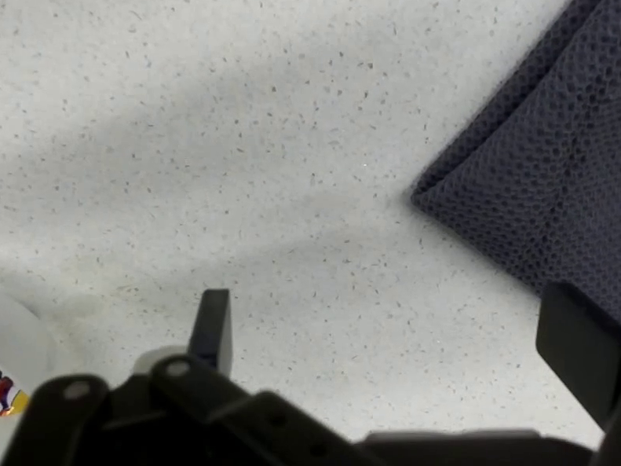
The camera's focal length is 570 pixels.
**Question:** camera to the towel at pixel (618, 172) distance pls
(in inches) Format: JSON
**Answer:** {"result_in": 11.8}

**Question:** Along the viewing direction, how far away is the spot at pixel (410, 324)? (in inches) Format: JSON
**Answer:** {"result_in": 14.5}

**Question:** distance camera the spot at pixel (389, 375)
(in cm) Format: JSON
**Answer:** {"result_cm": 38.8}

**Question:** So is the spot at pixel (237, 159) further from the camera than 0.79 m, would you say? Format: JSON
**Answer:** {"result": false}

